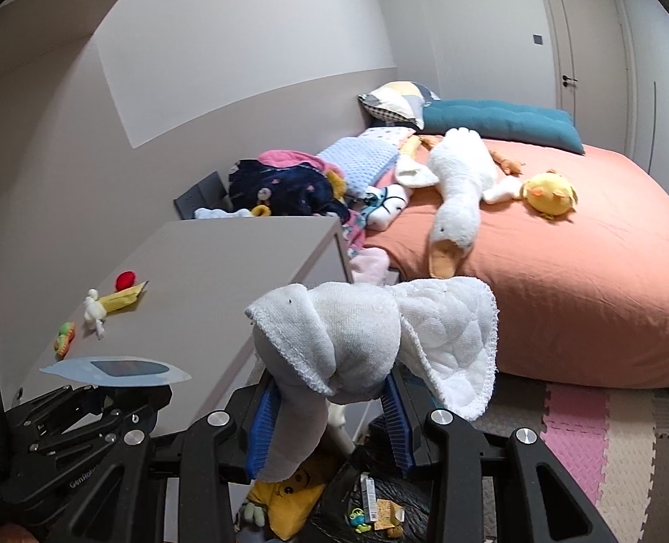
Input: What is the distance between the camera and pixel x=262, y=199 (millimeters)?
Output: 690 mm
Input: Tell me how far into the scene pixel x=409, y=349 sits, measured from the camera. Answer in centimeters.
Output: 10.4 cm
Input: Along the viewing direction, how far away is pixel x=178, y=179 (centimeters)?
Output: 67.1 cm
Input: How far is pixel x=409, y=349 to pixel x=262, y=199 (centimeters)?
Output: 65.4 cm
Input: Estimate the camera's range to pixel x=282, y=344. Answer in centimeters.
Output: 9.2 cm
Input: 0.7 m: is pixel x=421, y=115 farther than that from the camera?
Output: yes
